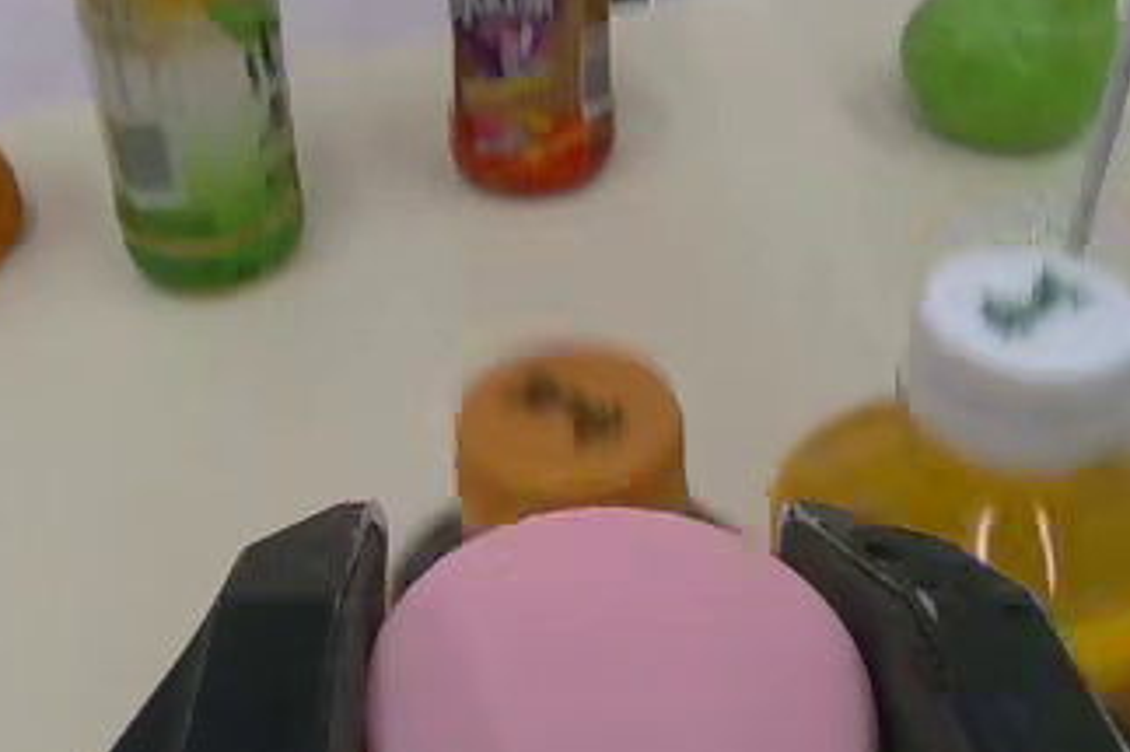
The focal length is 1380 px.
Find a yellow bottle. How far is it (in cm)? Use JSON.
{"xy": [1002, 456], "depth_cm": 18.5}
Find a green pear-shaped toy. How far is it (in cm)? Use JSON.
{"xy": [1009, 47], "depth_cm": 48.6}
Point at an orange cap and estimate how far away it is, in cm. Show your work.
Position in the image: (568, 428)
Edges: (458, 444), (681, 424)
Span in the image = √((681 - 458)² + (444 - 424)²) = 224 px
True span ≈ 2.8 cm
Distance from the camera = focal length · true span / span in the image = 1380 · 2.8 / 224 = 17.2 cm
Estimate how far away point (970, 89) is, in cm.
49.7
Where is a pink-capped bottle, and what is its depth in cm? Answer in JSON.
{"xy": [620, 711], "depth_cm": 7.8}
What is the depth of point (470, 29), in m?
0.468
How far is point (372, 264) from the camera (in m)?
0.484
